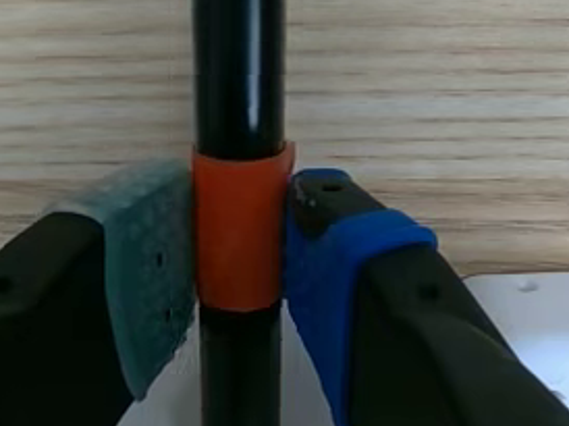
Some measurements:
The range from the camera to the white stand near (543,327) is 128 millimetres.
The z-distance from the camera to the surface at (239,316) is 113 millimetres.
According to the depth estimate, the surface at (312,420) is 139 millimetres from the camera.
